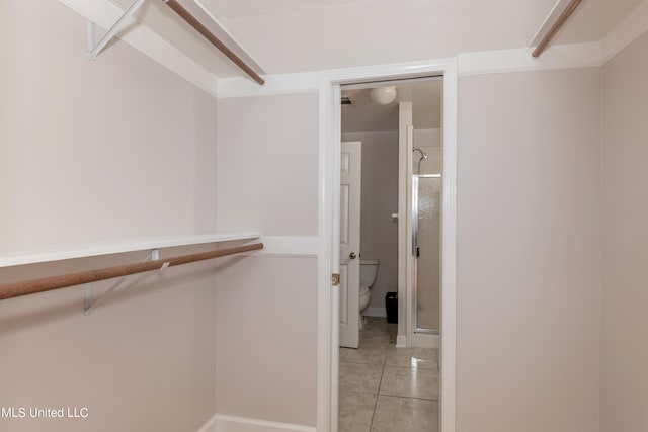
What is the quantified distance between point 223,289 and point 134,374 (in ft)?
2.15

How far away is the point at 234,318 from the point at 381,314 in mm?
2873

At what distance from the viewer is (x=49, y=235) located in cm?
113

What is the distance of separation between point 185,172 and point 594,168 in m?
1.99

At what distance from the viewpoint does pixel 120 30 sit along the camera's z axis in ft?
4.58

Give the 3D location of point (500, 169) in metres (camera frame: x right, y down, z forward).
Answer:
(0.86, -0.23, 1.68)

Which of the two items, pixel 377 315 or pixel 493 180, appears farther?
pixel 377 315

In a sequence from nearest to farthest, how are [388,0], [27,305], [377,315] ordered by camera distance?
[27,305]
[388,0]
[377,315]

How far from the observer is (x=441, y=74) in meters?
1.77

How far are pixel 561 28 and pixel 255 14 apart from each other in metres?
1.51

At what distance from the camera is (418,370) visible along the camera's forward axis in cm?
290

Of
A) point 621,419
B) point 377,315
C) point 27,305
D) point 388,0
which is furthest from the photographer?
point 377,315

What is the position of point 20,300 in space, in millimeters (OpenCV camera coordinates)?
(-923, 259, 1048)

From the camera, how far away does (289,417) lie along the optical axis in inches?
76.0

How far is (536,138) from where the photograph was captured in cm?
165

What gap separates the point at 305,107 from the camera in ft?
6.34

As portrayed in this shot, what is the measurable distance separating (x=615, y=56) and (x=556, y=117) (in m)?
0.31

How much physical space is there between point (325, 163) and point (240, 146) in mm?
535

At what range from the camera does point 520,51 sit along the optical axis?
1.65 m

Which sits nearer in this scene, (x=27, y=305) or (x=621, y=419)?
(x=27, y=305)

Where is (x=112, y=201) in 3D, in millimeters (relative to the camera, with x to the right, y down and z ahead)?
(-833, -56, 1357)

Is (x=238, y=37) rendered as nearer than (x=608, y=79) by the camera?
No

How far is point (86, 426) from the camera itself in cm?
126
